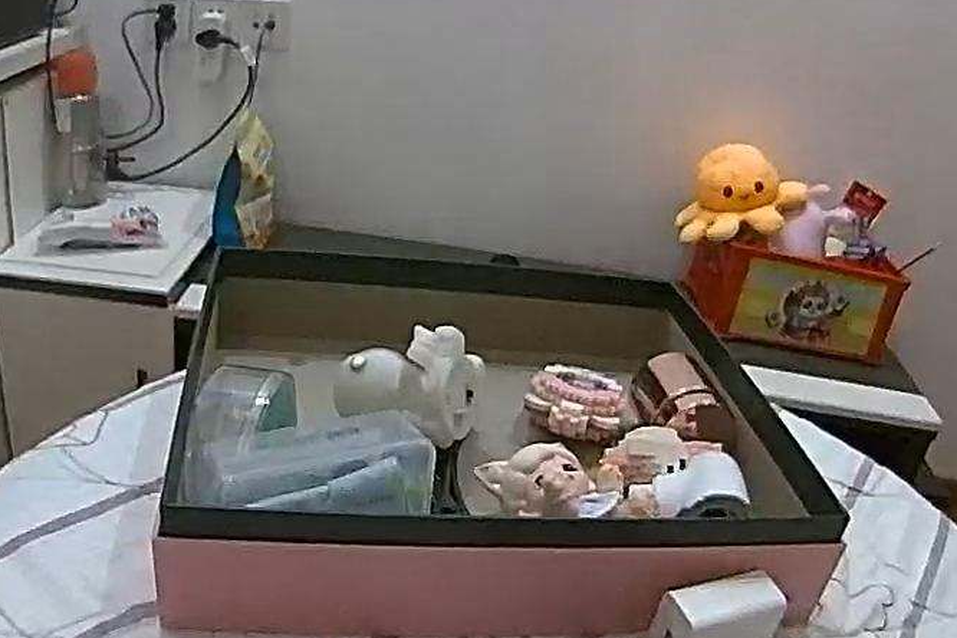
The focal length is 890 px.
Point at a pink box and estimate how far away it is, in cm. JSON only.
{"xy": [285, 312], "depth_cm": 51.1}
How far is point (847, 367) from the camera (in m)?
1.27
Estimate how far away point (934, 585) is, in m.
0.37
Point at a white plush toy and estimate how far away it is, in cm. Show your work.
Position in the image: (428, 382)
Opposite edges: (350, 355), (477, 397)
Apparent size = sqrt((477 - 350)^2 + (397 - 355)^2) = 134 px
Actual size: about 6.3 cm
Distance = focal length * actual size / apparent size = 890 * 6.3 / 134 = 41.8 cm
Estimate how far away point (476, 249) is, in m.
1.51
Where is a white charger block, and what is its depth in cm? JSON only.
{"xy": [709, 630], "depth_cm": 30.8}
